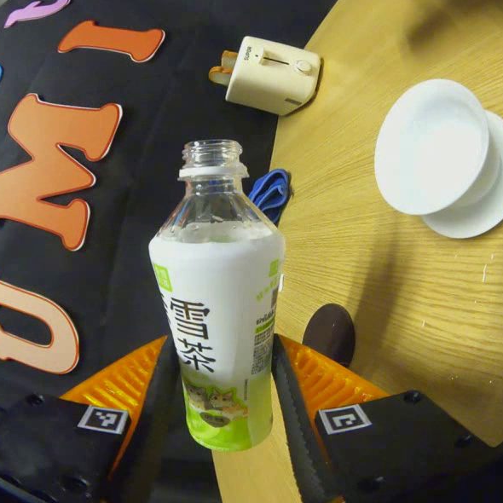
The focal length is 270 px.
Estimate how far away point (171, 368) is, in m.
0.109
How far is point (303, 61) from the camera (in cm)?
38.2
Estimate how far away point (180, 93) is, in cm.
55.6
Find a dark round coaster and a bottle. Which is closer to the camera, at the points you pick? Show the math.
Dark round coaster: pixel (330, 328), depth ~ 22.2 cm
Bottle: pixel (216, 243), depth ~ 8.9 cm
Depths: 8.9 < 22.2
Closer to the camera: bottle
